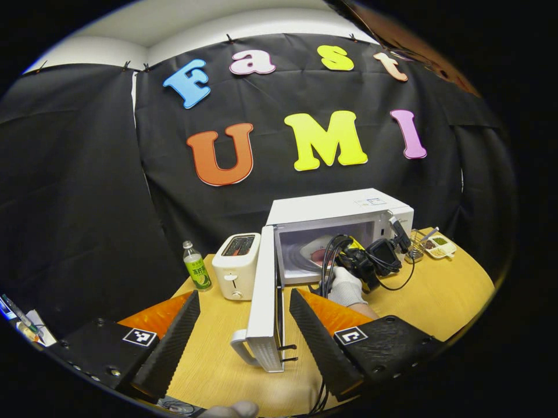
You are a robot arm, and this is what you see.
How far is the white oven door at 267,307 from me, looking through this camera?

around 18.5 centimetres

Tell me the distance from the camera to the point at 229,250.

around 50.6 centimetres

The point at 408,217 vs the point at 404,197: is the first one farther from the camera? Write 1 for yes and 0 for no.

0

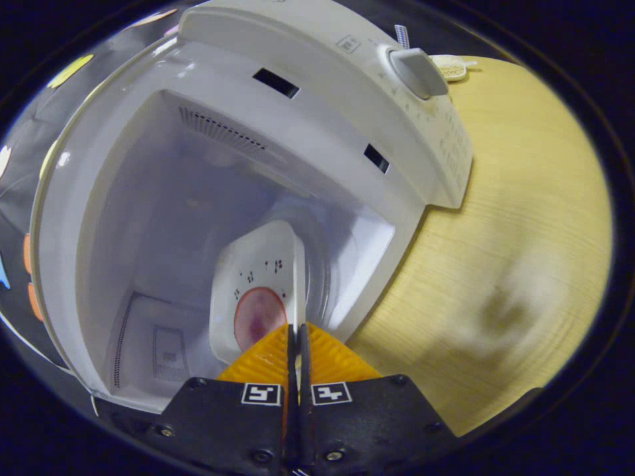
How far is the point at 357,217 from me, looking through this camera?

around 18.2 centimetres

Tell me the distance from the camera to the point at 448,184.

around 12.9 centimetres

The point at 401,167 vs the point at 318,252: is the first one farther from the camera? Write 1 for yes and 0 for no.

0

